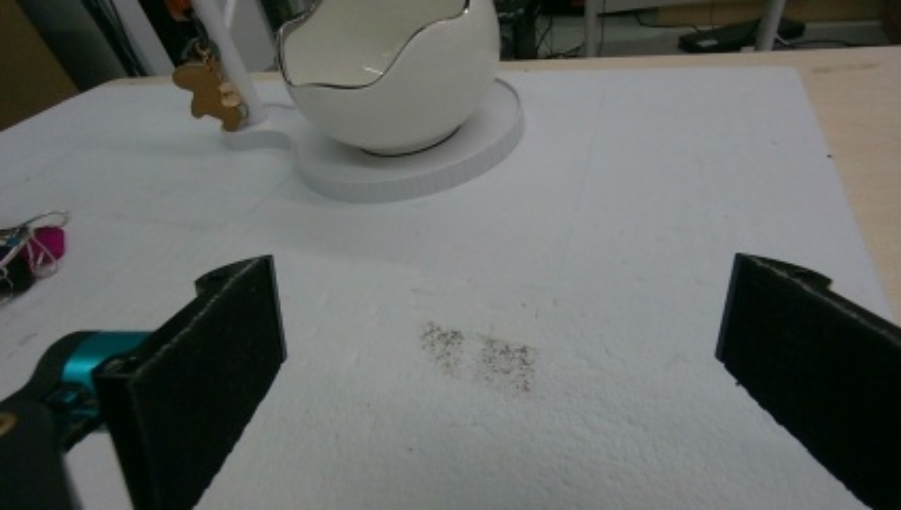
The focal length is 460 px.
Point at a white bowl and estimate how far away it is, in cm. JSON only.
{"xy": [423, 52], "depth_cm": 23.3}
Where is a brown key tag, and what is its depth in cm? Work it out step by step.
Position in the image: (217, 103)
Opposite edges: (192, 102), (224, 81)
Apparent size = √((224 - 192)² + (102 - 81)²) = 38 px
True size ≈ 3.1 cm
Depth = focal length · true size / apparent size = 460 · 3.1 / 38 = 37.5 cm
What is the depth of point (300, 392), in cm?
18.7
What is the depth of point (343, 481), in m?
0.16
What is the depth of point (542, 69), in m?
0.43
